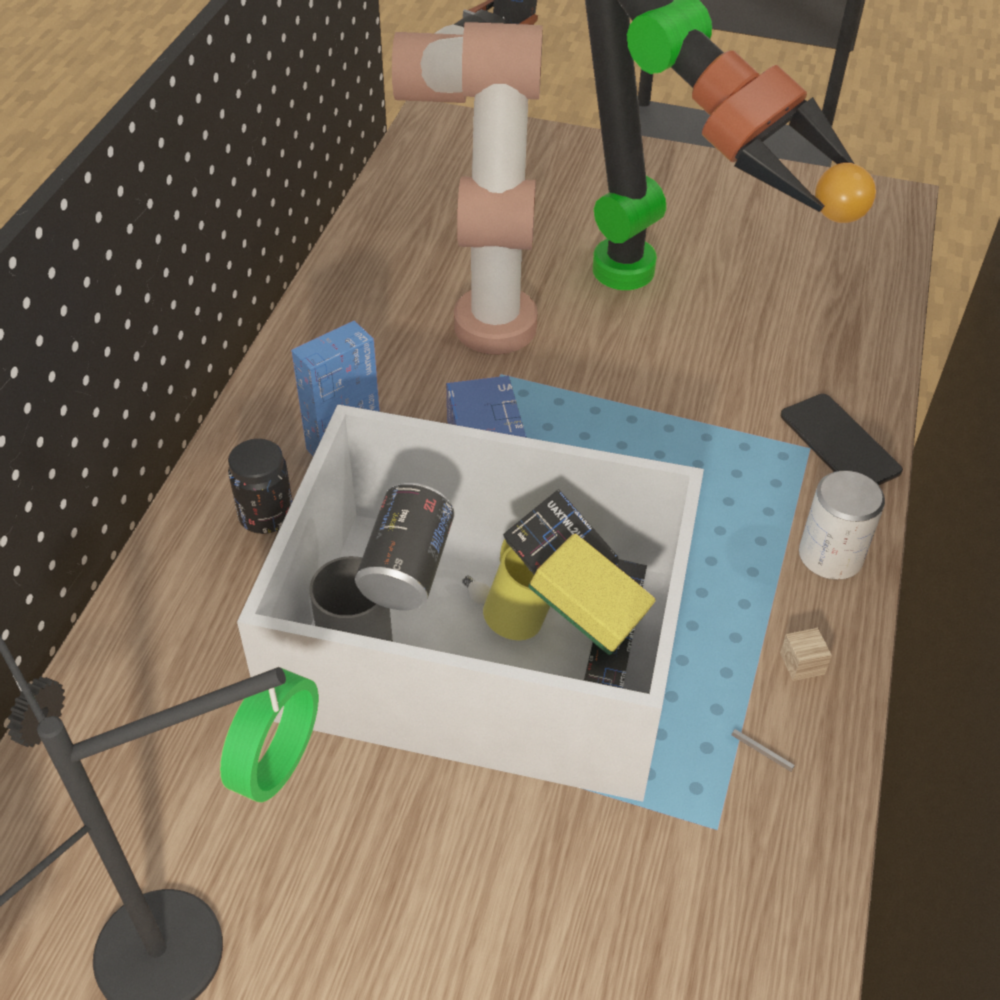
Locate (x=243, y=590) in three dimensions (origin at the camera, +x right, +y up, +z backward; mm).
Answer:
(-288, -102, -1414)

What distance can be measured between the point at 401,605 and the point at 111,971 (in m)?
0.42

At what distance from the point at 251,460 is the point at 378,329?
375 mm

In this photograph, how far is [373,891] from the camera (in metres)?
1.18

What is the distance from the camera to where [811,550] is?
1.42 metres

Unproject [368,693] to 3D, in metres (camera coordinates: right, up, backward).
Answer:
(-0.127, -0.187, -1.216)

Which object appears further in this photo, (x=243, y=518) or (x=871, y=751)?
(x=243, y=518)

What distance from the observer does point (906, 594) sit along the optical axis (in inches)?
81.13

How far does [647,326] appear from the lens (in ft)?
5.65

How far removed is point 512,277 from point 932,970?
3.098ft

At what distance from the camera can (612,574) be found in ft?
4.08

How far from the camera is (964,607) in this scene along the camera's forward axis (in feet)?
5.17

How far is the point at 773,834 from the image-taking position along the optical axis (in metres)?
1.22

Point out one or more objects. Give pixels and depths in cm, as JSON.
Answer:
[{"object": "phone", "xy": [839, 439], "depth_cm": 157.2}, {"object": "jar", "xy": [259, 485], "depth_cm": 140.5}]

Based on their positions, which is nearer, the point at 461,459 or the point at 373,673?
the point at 373,673

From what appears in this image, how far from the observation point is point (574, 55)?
3.69m

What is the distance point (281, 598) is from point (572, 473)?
0.33m

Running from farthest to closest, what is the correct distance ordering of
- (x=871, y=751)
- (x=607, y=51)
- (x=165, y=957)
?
(x=607, y=51) → (x=871, y=751) → (x=165, y=957)
